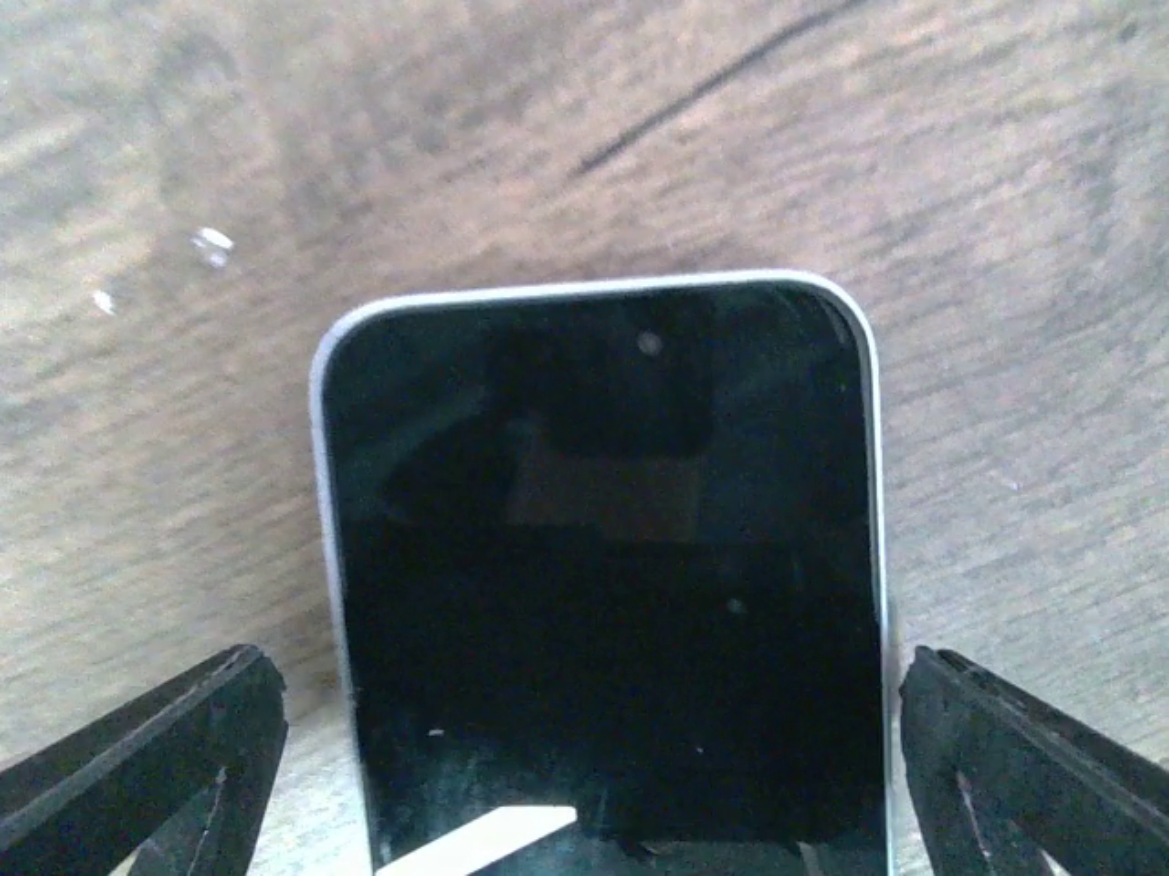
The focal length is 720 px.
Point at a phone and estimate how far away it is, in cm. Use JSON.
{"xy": [603, 491], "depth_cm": 9.3}
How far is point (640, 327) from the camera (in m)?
0.09
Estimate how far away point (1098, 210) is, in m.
0.10
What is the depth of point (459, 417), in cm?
9.2
